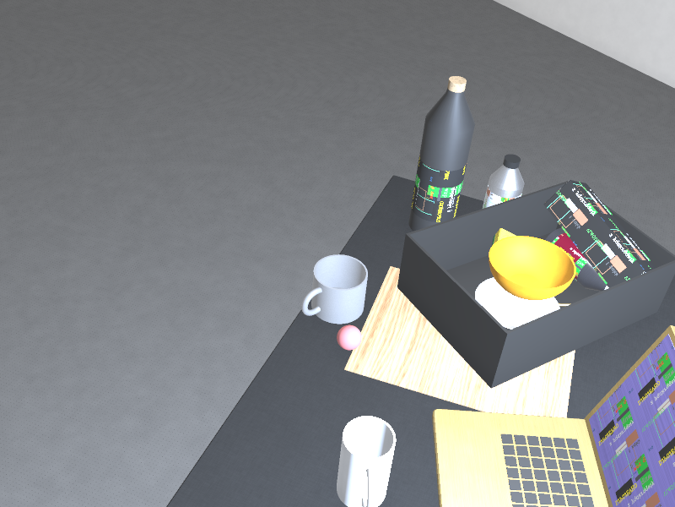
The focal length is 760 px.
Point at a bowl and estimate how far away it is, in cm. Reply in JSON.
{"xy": [531, 267], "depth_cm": 129.2}
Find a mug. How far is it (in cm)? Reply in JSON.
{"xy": [334, 299], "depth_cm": 123.8}
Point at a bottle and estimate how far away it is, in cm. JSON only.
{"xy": [442, 158], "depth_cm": 135.5}
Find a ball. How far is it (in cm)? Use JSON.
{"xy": [348, 337], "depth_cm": 120.0}
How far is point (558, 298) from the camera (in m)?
1.353
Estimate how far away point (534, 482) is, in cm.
104.6
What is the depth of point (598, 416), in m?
1.105
